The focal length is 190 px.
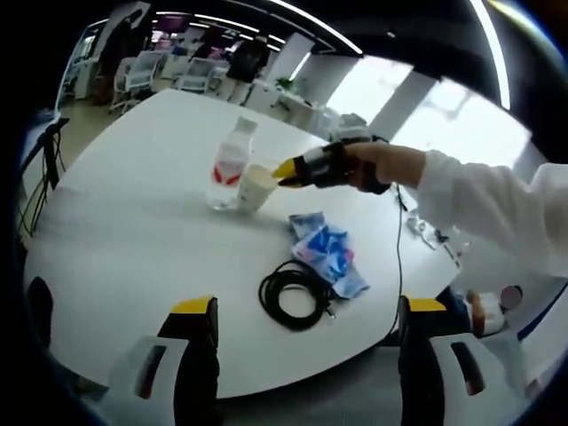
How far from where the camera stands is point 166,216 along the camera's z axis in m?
0.256

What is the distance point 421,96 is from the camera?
2.060 meters

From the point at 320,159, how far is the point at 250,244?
18.7 centimetres

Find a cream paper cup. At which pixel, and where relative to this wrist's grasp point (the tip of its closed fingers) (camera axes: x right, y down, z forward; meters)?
(255, 187), offset (-0.078, -0.105, 0.193)

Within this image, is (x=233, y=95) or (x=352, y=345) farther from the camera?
(x=233, y=95)

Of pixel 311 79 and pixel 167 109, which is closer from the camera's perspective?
pixel 167 109

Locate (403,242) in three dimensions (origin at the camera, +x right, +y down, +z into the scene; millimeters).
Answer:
(437, 101, 724)

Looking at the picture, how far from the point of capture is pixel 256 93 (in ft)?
8.124

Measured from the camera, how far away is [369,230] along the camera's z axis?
0.615 metres

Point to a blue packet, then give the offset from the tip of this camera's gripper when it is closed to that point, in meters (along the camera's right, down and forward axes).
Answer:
[326,253], offset (0.046, 0.010, 0.204)

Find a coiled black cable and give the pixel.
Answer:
[293,297]

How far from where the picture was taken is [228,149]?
25.6cm

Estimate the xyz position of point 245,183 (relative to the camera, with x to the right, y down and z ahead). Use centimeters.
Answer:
(-9.9, -6.3, 31.9)

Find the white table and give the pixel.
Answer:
[133, 240]

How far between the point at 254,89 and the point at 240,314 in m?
3.158

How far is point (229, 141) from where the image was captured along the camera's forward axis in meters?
0.253

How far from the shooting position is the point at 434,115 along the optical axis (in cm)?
195.3

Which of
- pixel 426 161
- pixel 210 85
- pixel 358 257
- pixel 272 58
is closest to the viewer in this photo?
pixel 426 161

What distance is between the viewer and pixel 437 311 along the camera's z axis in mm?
75

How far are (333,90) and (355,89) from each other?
754mm

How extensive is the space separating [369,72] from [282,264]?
14.348 ft

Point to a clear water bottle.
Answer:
(229, 164)
